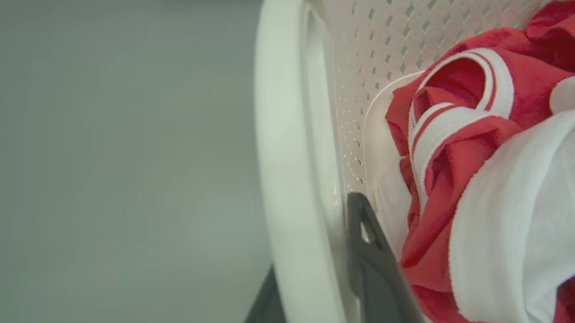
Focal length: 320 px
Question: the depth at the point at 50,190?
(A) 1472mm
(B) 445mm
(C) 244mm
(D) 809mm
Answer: C

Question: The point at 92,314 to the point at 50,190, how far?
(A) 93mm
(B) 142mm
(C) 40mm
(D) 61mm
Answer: A

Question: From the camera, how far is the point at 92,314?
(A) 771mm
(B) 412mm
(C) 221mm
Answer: C

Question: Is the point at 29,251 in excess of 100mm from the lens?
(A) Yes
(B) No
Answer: A

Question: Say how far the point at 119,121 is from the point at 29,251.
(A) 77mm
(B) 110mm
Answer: B

